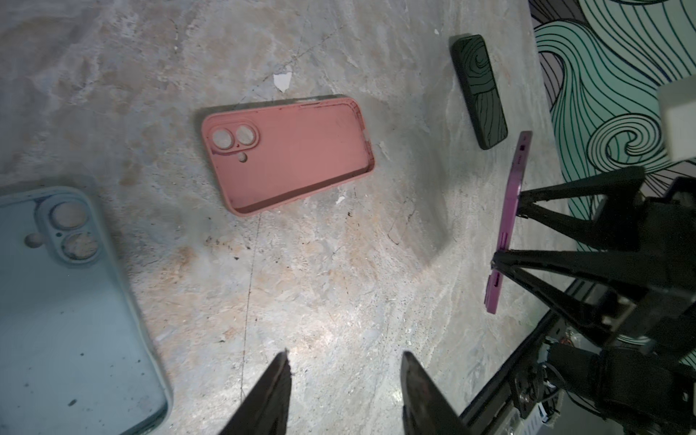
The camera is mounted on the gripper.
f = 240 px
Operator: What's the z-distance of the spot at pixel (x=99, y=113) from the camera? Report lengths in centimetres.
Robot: 15.7 centimetres
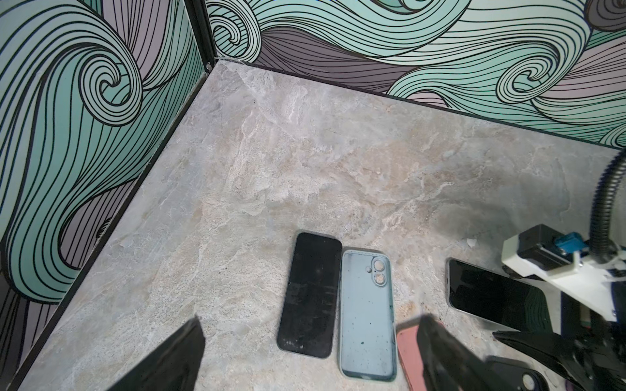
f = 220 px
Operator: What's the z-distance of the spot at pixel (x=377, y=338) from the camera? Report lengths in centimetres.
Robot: 29.1 centimetres
